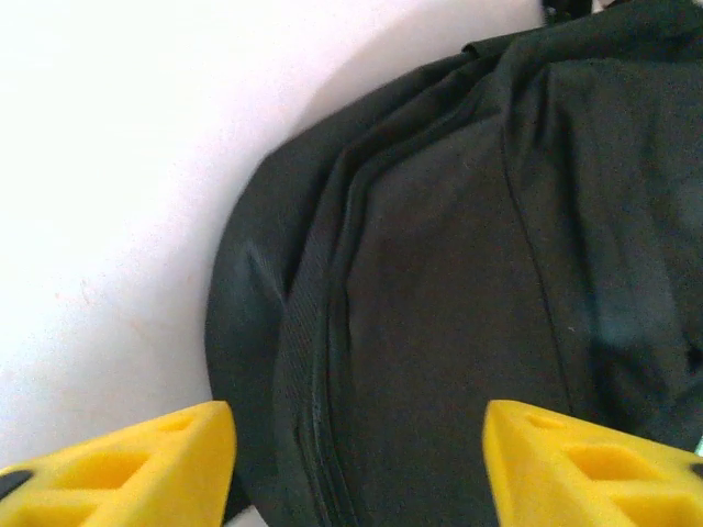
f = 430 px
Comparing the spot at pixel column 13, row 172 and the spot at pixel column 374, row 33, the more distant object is the spot at pixel column 374, row 33.
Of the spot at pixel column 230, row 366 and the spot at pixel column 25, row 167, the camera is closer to the spot at pixel column 25, row 167.
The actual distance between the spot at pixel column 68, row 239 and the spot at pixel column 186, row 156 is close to 0.050m.
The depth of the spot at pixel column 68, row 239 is 0.142m.
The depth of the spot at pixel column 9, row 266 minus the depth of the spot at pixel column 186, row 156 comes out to -0.031m.
